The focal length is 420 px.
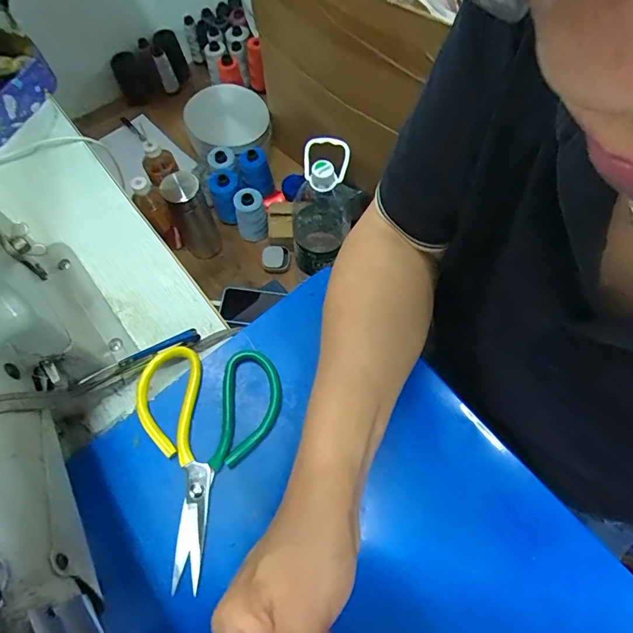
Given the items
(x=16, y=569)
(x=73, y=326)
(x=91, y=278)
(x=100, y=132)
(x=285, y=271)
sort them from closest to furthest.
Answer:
1. (x=16, y=569)
2. (x=73, y=326)
3. (x=91, y=278)
4. (x=285, y=271)
5. (x=100, y=132)

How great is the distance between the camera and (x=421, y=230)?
1.095 ft

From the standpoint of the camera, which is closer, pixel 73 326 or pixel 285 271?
pixel 73 326

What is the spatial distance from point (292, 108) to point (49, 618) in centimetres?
95.6

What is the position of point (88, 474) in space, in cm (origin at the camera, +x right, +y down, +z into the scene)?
(-18.7, 13.0, 34.8)

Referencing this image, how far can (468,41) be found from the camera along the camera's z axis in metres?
0.253

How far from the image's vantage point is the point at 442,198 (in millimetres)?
309

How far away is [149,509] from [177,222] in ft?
2.178

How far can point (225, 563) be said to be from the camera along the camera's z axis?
33.8cm

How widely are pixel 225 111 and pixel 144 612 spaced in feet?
3.138

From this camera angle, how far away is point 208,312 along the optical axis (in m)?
0.444

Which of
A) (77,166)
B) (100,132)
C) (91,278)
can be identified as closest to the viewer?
(91,278)

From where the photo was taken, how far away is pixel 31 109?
519 mm

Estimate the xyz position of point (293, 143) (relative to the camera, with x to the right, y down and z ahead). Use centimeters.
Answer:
(-5.3, -39.6, 97.2)

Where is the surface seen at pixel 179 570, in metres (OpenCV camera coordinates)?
(-0.107, 0.198, 0.331)

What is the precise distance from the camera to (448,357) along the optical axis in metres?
0.417

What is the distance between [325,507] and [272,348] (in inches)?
7.55

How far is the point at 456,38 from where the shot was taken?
261 millimetres

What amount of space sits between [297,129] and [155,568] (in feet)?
2.937

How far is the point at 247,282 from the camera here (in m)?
0.925

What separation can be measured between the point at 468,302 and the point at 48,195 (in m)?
0.480

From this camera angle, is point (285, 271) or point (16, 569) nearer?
point (16, 569)

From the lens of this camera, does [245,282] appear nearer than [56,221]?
No
